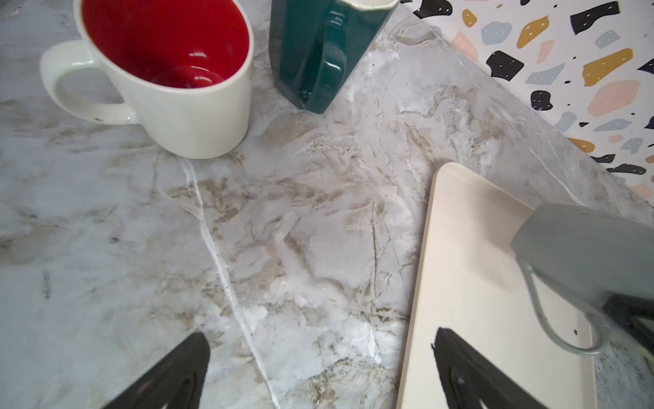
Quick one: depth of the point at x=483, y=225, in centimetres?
28.1cm
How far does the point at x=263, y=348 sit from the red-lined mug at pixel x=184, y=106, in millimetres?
165mm
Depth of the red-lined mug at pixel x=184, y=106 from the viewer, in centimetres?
12.8cm
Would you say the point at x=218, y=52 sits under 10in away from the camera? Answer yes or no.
Yes
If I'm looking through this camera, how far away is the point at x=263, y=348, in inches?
7.0in
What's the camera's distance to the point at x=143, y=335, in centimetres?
15.6cm
